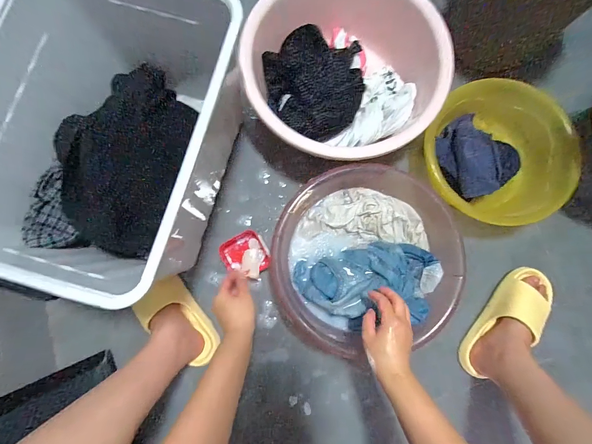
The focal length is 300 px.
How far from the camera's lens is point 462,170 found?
0.628 metres

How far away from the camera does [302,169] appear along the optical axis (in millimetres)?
678

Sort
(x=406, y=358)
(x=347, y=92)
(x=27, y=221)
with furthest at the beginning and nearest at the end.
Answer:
(x=347, y=92) → (x=27, y=221) → (x=406, y=358)

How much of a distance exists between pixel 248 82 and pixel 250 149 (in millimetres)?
157

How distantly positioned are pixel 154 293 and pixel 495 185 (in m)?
0.732

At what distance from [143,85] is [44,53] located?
0.143 m

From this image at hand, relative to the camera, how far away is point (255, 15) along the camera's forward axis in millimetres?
551

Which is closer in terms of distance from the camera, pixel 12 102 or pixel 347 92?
pixel 12 102

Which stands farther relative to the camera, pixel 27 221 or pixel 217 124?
pixel 217 124

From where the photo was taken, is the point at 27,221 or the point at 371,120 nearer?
the point at 27,221

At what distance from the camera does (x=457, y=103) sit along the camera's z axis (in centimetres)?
71.4

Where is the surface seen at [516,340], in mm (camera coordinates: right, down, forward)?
(405, 217, 550)

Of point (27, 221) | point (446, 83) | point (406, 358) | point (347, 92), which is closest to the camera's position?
point (406, 358)

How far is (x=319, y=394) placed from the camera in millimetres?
624

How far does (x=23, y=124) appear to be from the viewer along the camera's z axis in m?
0.468

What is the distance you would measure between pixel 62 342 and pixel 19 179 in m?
0.341

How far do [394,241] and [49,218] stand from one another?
61.6 cm

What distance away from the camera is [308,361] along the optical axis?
638 millimetres

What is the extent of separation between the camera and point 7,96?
0.439m

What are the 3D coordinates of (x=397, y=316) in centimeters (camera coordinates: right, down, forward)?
(15.6, 14.5, 45.8)

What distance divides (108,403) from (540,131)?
0.906 meters

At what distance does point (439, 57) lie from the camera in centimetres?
56.4

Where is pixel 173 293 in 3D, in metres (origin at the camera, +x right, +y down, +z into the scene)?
(-0.242, 0.142, 0.593)
